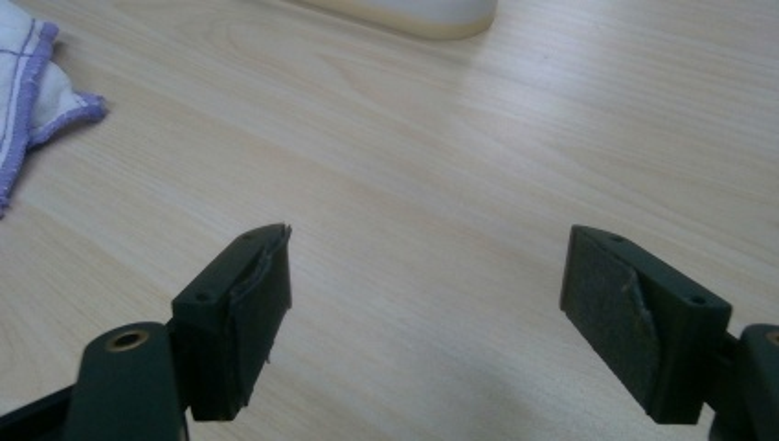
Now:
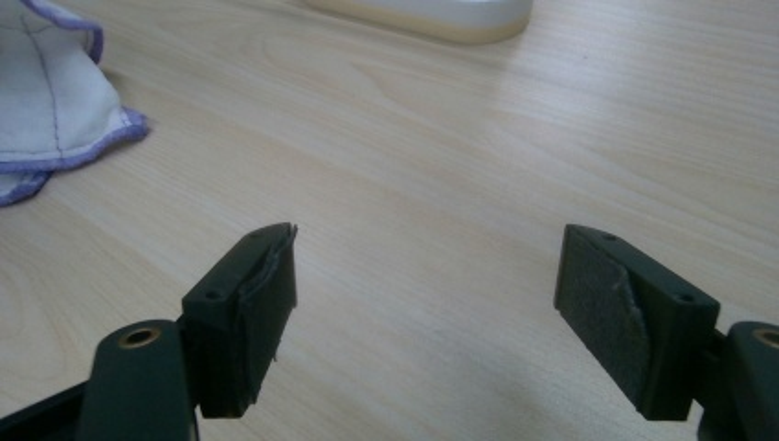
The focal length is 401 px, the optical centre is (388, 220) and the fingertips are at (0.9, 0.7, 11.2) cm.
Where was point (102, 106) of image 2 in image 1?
[51, 87]
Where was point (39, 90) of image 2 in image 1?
out of view
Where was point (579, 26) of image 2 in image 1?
[540, 27]
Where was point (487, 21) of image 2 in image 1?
[454, 17]
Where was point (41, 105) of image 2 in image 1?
out of view
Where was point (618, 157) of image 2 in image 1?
[574, 153]
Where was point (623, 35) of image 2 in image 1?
[581, 38]
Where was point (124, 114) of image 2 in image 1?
[77, 96]
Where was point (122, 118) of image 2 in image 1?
[76, 99]
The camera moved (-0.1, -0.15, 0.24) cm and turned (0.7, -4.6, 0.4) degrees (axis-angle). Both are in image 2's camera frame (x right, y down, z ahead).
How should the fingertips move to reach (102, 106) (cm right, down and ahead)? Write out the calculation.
In image 1: (51, 87)
Lens distortion: small
Corrected for the turn = (51, 87) rotated by (-0.7, 4.6, -0.4) degrees = (103, 102)
Parallax in y = 102 - 106 = -4 px, too small to triangulate
Depth by eye: about 21.4 cm
Right of the camera: about -15.4 cm
Down from the camera: about -6.2 cm
Offset = (right, down, depth) - fingertips = (-15.4, -6.2, 21.4) - (0.9, 0.7, 11.2) = (-16.3, -6.9, 10.2) cm
Would closing now pinch that exact spot? no
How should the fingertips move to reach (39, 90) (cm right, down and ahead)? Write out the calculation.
In image 1: out of view, so can't triangulate
Depth by eye: about 21.3 cm
Right of the camera: about -18.7 cm
Down from the camera: about -7.0 cm
Offset = (right, down, depth) - fingertips = (-18.7, -7.0, 21.3) - (0.9, 0.7, 11.2) = (-19.6, -7.7, 10.1) cm
Would closing now pinch that exact spot? no
